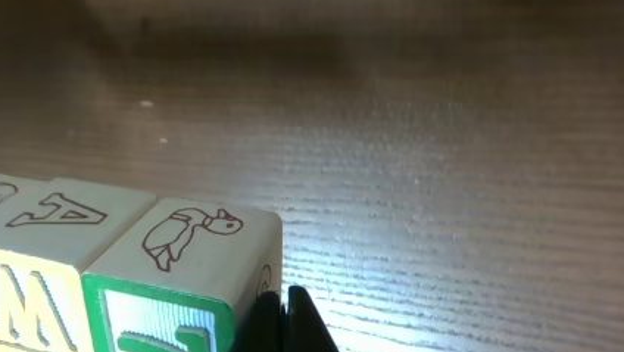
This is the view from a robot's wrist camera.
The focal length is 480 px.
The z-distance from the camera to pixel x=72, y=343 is 9.1 cm.
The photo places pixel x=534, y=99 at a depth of 16.9 cm.
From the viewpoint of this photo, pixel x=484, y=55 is 17.0 cm away.
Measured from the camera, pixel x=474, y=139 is 17.5 cm away.
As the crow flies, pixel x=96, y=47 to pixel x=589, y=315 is 22.2 cm.
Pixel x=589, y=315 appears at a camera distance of 17.4 cm.
